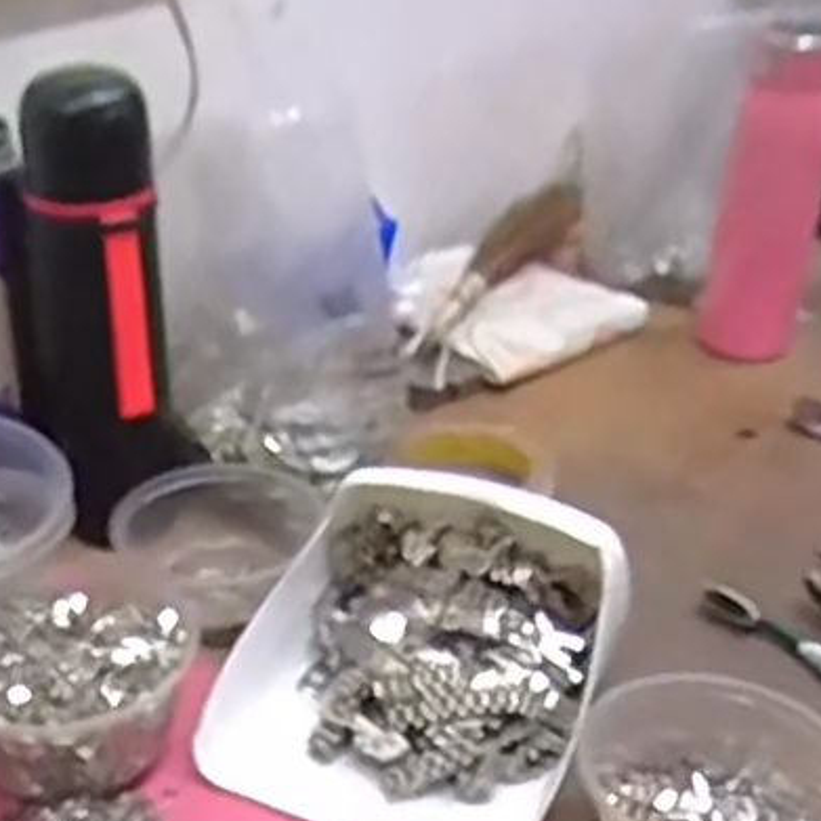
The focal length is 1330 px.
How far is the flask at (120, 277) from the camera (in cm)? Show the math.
Opposite edges: (28, 84), (108, 541)
Physical size ≈ 24.0 cm
Size in the image = sqrt((108 - 28)^2 + (541 - 84)^2) = 464 px
Depth = focal length * physical size / size in the image = 1330 * 24.0 / 464 = 68.8 cm
